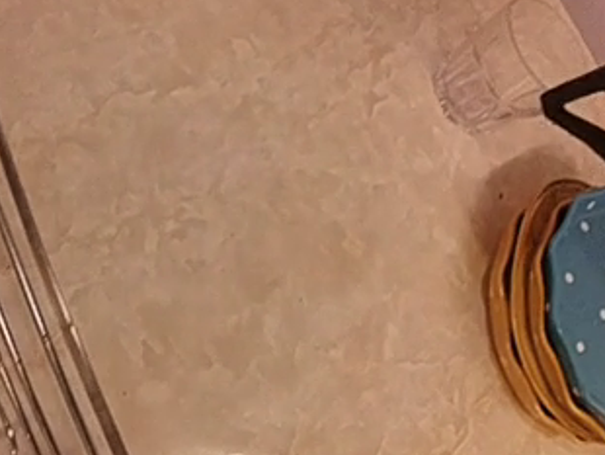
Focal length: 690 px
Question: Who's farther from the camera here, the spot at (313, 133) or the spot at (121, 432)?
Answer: Between the spot at (313, 133) and the spot at (121, 432), the more distant from the lens is the spot at (313, 133).

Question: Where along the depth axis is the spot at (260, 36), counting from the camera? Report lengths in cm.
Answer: From the lens, the spot at (260, 36) is about 43.5 centimetres away.

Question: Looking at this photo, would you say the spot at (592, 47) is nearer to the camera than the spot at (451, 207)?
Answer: nope

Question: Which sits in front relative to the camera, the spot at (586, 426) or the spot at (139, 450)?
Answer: Of the spot at (139, 450) and the spot at (586, 426), the one nearer the lens is the spot at (139, 450).

